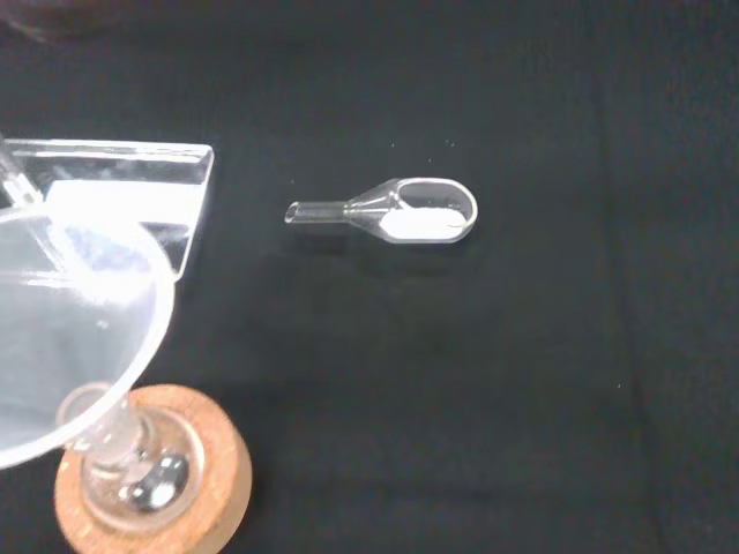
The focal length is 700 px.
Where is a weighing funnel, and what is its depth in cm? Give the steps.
Position in the image: (422, 214)
Edges: (288, 211), (477, 211)
Size in pixels = 477 − 288 = 189 px
True size ≈ 10.7 cm
Distance from the camera = focal length × true size / size in pixels = 700 × 10.7 / 189 = 39.6 cm
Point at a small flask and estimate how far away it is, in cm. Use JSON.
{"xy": [127, 473], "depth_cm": 28.9}
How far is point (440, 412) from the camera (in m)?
0.343
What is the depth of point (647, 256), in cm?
38.1
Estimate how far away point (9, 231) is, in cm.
23.4
